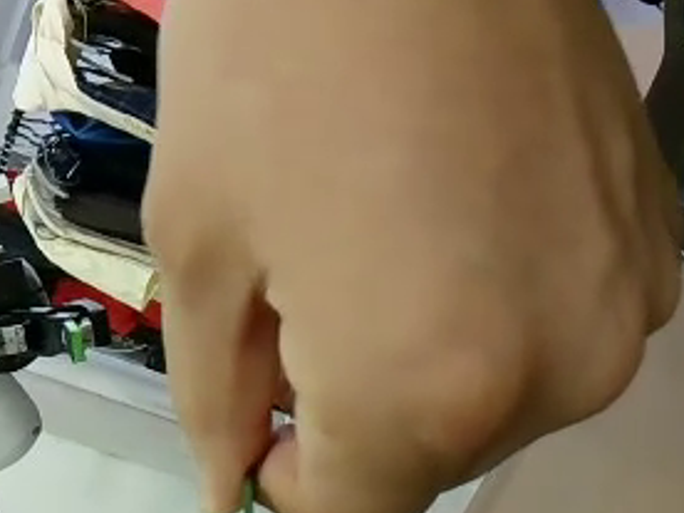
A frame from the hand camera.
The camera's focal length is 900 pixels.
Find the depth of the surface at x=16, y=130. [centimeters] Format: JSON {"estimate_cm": 184.9}
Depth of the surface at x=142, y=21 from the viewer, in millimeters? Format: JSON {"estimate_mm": 1653}
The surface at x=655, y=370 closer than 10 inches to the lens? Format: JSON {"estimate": false}
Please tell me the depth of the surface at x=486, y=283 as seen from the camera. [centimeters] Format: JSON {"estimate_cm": 13.4}
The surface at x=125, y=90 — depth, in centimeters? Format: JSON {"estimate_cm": 169.0}
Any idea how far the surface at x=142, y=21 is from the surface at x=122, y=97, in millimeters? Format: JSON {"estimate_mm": 155}
